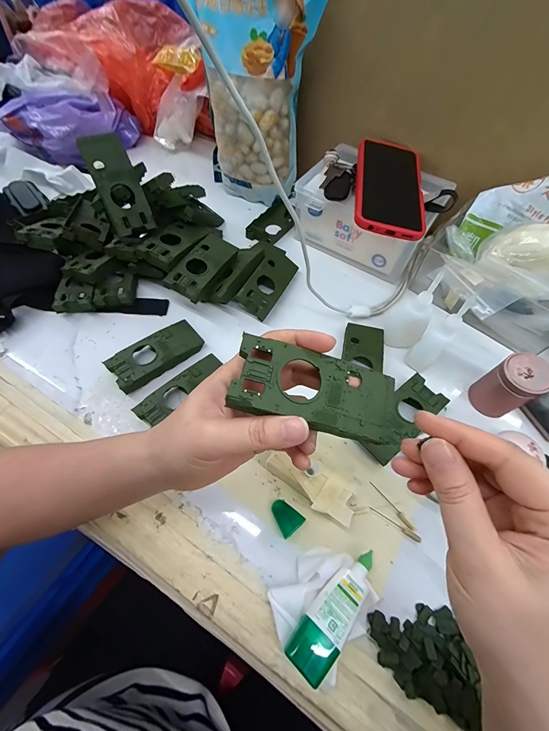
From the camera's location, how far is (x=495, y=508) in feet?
0.56

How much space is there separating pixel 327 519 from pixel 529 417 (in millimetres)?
250

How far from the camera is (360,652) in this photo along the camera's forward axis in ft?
0.81

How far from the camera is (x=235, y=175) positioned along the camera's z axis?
0.50m

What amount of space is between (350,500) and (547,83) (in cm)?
46.7

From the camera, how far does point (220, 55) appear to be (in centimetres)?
40.3

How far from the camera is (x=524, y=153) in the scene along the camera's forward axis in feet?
1.20

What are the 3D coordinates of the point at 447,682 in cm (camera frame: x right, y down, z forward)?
(12.8, 23.4, 23.1)

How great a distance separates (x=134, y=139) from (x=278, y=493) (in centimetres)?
68.2

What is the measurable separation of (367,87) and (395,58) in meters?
0.04

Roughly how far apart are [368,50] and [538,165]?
246mm

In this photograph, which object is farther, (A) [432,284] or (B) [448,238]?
(B) [448,238]

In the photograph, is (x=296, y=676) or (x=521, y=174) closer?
(x=296, y=676)

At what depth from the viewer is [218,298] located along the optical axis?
0.39 meters

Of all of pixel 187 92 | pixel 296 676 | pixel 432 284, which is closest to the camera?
pixel 296 676

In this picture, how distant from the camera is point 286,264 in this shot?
1.441 feet

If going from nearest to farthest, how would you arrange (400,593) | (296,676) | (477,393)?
(296,676), (400,593), (477,393)

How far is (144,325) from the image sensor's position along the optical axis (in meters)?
0.40

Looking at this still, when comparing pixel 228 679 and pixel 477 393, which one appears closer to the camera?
pixel 477 393

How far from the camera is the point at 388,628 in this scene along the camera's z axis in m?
0.25

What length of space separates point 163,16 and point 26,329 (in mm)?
643

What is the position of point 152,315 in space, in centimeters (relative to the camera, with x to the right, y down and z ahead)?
(-15.9, -6.6, 40.7)

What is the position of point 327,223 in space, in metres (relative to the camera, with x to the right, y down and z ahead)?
(0.073, -0.196, 0.433)
